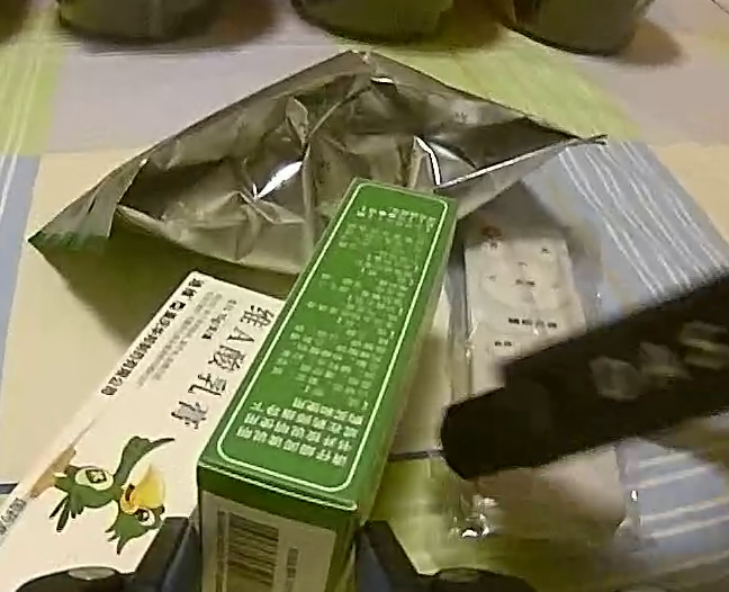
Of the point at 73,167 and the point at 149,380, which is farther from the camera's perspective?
the point at 73,167

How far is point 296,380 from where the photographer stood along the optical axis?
0.167m

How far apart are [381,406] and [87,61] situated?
0.302 meters

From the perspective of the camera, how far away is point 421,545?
8.03 inches

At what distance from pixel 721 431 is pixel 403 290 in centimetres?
12.8

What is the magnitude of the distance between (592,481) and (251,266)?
0.384ft

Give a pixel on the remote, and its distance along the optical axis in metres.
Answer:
[523, 294], 0.270 metres

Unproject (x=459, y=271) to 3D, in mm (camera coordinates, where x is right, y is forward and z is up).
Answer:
(33, 289, 8)

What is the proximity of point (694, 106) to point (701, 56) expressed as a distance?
0.098 m

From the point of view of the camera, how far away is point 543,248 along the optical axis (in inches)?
11.66

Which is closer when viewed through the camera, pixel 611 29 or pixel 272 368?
pixel 272 368

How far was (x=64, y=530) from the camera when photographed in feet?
0.532

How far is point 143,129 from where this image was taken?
1.136 feet

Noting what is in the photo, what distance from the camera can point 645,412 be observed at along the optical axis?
133 mm

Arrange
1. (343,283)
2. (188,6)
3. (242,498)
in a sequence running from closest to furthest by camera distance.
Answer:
(242,498), (343,283), (188,6)

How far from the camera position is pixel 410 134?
273mm

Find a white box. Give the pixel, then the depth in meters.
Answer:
[118,429], 0.185 meters

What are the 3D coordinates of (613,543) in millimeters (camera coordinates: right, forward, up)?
(68, 212, -65)

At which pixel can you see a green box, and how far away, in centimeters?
(332,395), 16.5 centimeters

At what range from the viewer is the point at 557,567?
8.02 inches
